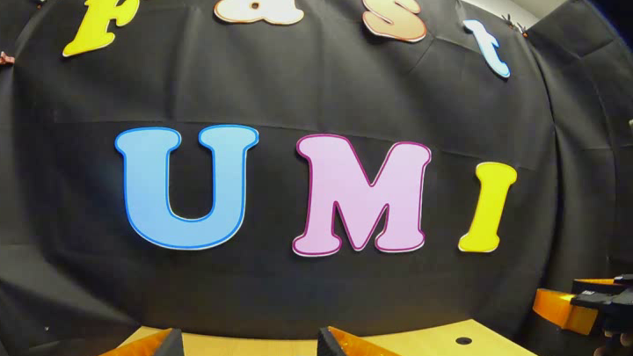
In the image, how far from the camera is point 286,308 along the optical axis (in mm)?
647

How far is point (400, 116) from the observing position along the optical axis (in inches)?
28.11

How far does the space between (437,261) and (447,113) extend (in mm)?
462

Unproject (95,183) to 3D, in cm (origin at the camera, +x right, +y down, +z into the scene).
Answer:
(-51.0, 0.0, 52.0)

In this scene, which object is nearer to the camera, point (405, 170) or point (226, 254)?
point (226, 254)

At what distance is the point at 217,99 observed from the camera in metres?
0.61

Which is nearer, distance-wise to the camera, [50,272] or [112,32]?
[50,272]

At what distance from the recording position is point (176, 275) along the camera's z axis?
57.7cm

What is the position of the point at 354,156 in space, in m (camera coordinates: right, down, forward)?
(0.091, -0.057, 0.669)

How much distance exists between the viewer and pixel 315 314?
0.66 meters

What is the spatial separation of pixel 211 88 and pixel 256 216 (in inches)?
14.02

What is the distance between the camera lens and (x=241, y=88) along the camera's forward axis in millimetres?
623

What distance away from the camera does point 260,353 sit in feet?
1.91

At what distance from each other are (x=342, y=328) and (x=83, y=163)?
0.84 m

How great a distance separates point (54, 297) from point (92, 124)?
54.1 centimetres

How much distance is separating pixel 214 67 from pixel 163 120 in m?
0.19

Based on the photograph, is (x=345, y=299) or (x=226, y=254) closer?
(x=226, y=254)

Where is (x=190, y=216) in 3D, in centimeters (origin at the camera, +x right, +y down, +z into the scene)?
(-27.5, 9.4, 57.5)

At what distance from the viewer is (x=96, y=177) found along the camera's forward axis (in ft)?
1.71

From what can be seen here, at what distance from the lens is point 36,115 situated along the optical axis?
46.7 centimetres

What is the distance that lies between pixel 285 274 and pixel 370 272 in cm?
21.9
